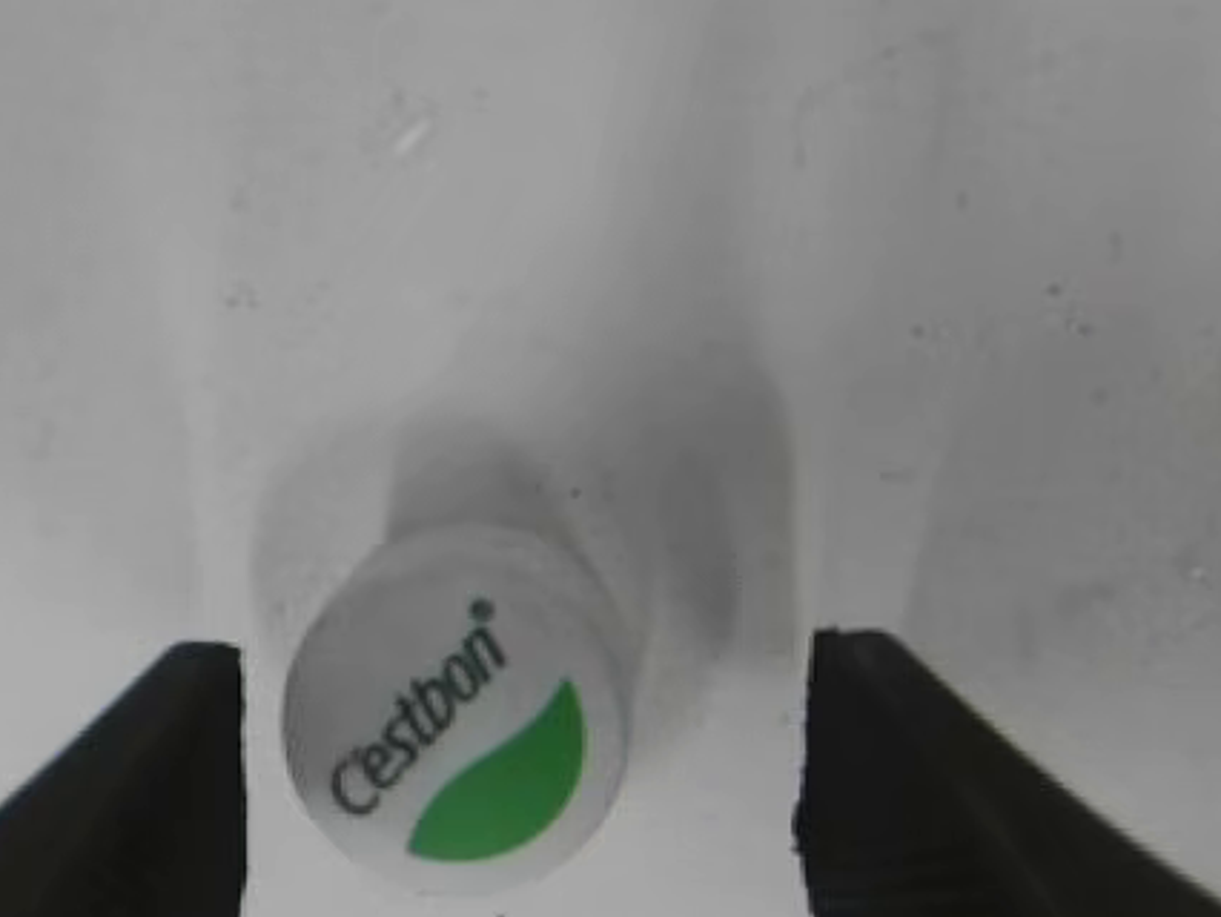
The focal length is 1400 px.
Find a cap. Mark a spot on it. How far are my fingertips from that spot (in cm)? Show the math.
Where the fingertips would meet: pixel (529, 740), depth ~ 12.1 cm
Cap: pixel (454, 746), depth ~ 11.9 cm
Forward = object depth - fingertip depth = 11.9 - 12.1 = -0.2 cm
Right of the fingertips ~ -0.6 cm
Down from the fingertips ~ 0.0 cm
Total distance = sqrt(forward**2 + right**2 + down**2) = sqrt((-0.2)**2 + (-0.6)**2 + 0.0**2) = 0.6 cm
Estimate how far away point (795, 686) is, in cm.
12.6
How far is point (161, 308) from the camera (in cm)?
12.5
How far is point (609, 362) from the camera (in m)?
0.122
